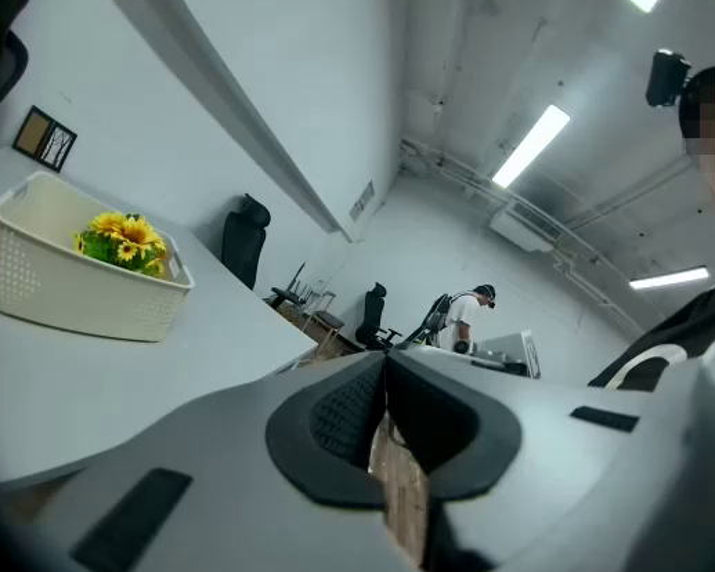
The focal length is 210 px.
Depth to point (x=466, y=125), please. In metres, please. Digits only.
1.68
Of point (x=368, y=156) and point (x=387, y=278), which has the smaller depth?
point (x=368, y=156)
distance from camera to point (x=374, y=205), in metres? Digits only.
2.92
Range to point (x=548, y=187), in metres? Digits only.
1.72
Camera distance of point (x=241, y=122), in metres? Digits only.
0.83
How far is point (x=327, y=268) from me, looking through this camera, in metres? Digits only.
3.04
